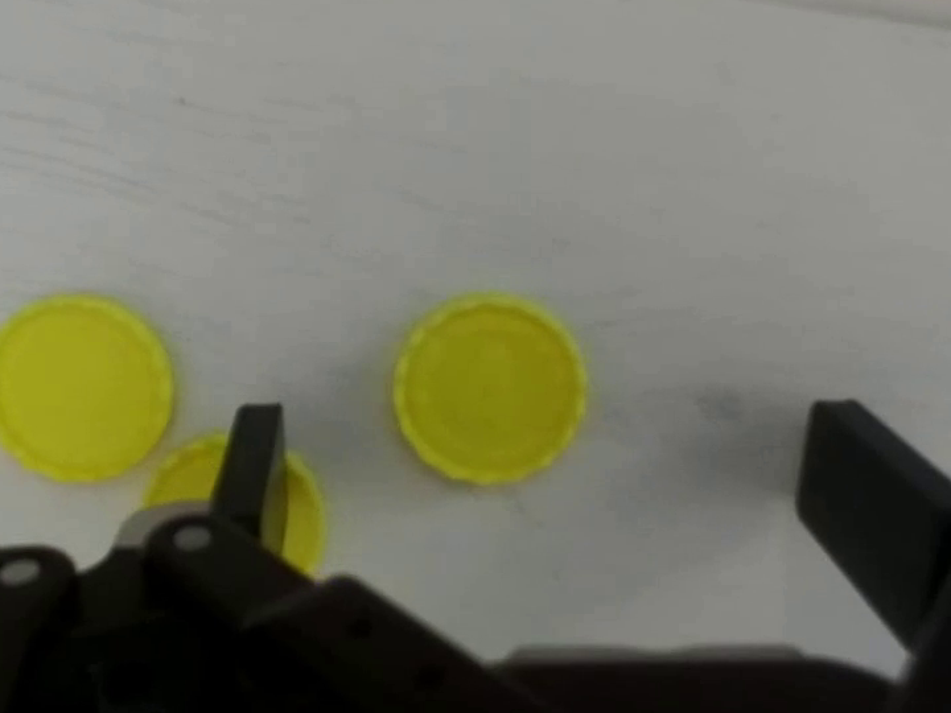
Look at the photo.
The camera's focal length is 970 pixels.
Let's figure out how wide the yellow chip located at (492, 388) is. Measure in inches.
About 1.3 inches, judging by the image.
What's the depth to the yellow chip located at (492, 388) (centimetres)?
Looks like 16.1 centimetres.
